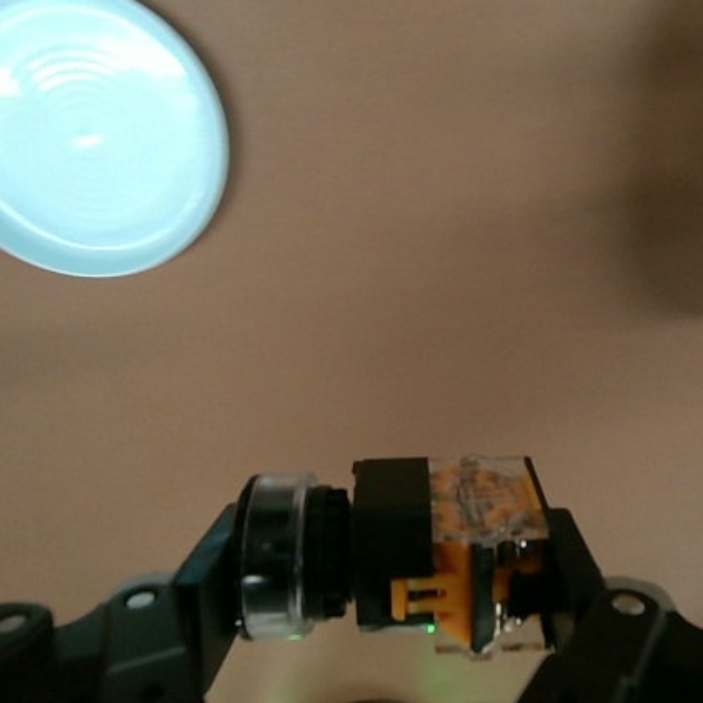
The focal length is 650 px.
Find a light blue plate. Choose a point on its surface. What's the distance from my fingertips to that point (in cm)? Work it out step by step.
Where the fingertips would meet: at (397, 554), depth ≈ 16.4 cm
Light blue plate: at (69, 119), depth ≈ 41.4 cm
Forward = object depth − fingertip depth = 41.4 − 16.4 = 25.0 cm
Right of the fingertips ≈ -22.8 cm
Down from the fingertips ≈ -18.6 cm
Straight-line distance = √(forward² + right² + down²) = √(25.0² + (-22.8)² + (-18.6)²) = 38.6 cm
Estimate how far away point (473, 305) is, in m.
0.50
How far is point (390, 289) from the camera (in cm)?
48.4
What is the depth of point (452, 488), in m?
0.14
